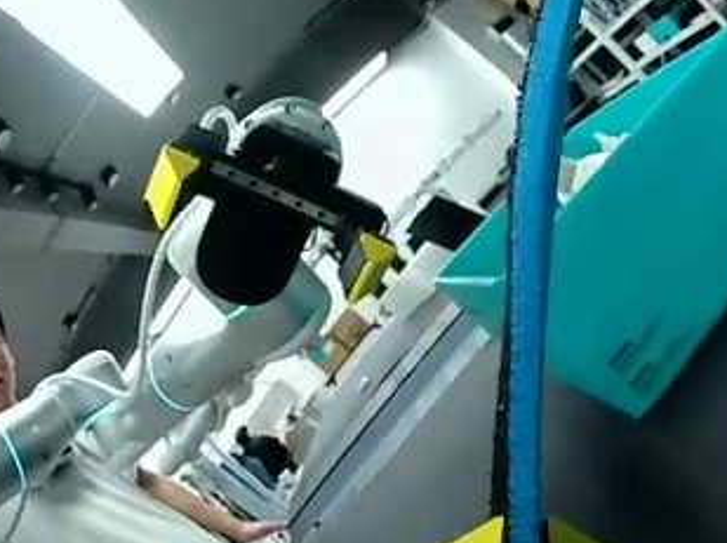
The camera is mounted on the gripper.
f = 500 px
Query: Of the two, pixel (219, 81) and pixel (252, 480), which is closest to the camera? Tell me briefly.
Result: Pixel (252, 480), by the look of it.
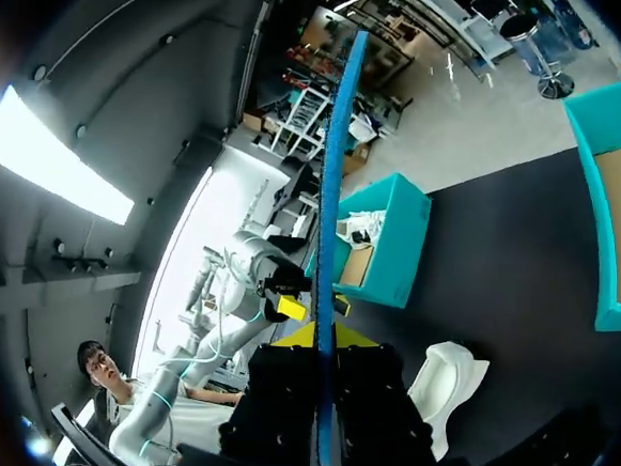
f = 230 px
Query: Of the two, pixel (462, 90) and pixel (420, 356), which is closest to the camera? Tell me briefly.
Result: Pixel (420, 356), by the look of it.
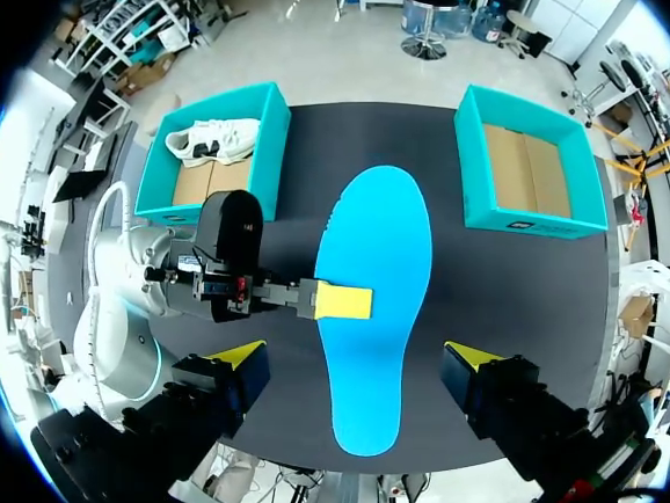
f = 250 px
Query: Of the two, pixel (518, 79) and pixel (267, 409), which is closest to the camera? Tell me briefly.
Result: Pixel (267, 409), by the look of it.
